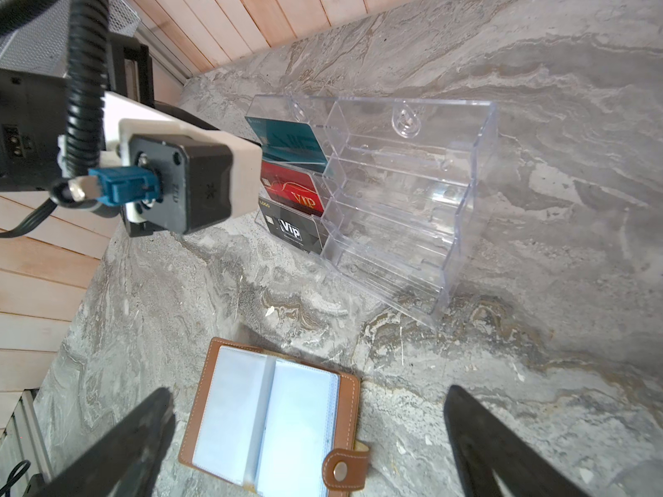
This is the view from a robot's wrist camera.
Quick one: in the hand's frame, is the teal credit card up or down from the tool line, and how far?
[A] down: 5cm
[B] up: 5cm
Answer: B
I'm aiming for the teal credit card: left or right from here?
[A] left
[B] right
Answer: A
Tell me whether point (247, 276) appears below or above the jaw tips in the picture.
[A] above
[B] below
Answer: A
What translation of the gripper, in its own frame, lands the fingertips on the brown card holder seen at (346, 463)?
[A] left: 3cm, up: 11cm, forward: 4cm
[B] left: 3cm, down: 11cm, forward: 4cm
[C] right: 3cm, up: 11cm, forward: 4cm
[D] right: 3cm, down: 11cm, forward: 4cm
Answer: D
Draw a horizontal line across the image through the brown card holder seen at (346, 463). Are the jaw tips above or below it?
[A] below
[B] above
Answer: B
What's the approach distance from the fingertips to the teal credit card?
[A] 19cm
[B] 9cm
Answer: A
